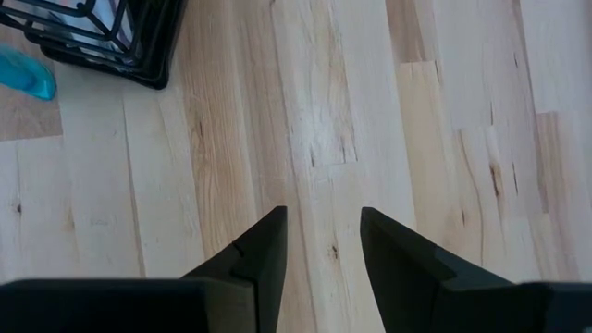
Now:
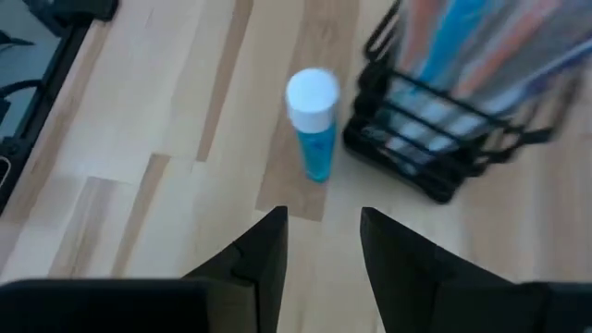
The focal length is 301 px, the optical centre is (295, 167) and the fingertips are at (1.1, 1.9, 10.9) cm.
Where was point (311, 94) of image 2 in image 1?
out of view
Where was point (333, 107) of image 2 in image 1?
out of view
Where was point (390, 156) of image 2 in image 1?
[103, 62]
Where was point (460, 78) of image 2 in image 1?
out of view
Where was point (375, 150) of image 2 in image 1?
[85, 59]
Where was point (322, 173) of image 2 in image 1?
[46, 91]
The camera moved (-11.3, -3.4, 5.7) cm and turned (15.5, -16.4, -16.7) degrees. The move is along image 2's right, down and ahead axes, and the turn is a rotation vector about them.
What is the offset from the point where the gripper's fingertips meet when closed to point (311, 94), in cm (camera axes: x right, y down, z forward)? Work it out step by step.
Match in image 1: out of view, so can't triangulate
Estimated depth ≈ 12.6 cm
Right of the camera = (x - centre x) × depth / focal length = (311 - 295) × 12.6 / 301 = 0.7 cm
Down from the camera = (y - centre y) × depth / focal length = (94 - 167) × 12.6 / 301 = -3.1 cm
From the fingertips = (right, down, depth) - fingertips = (0.7, -3.1, 12.6) - (1.1, 1.9, 10.9) = (-0.4, -5.0, 1.7) cm
Between the fingers? no
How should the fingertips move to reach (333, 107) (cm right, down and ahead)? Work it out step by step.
Match in image 1: out of view, so can't triangulate
Estimated depth ≈ 12.9 cm
Right of the camera = (x - centre x) × depth / focal length = (333 - 295) × 12.9 / 301 = 1.6 cm
Down from the camera = (y - centre y) × depth / focal length = (107 - 167) × 12.9 / 301 = -2.6 cm
From the fingertips = (right, down, depth) - fingertips = (1.6, -2.6, 12.9) - (1.1, 1.9, 10.9) = (0.5, -4.5, 2.0) cm
Between the fingers? no
